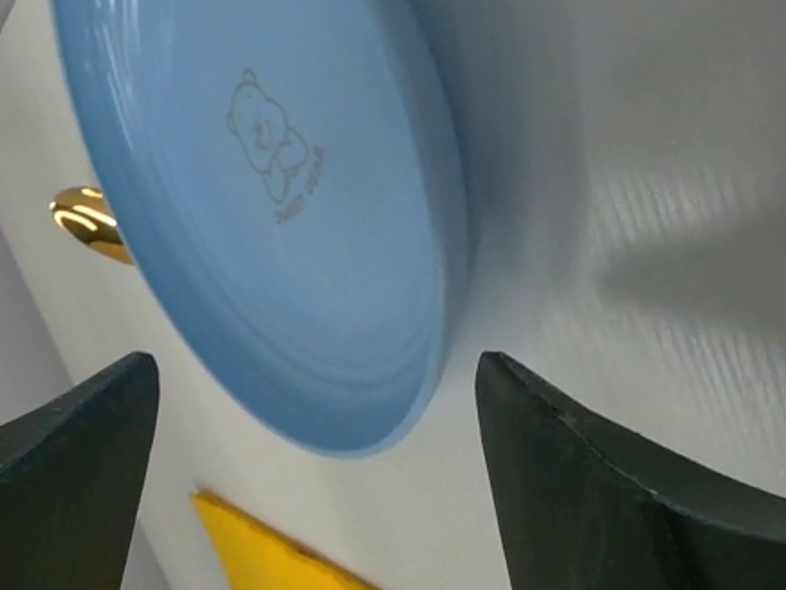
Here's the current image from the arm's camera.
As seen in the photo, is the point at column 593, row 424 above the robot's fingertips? nope
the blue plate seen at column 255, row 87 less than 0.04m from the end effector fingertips nope
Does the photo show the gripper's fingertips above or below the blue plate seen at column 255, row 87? below
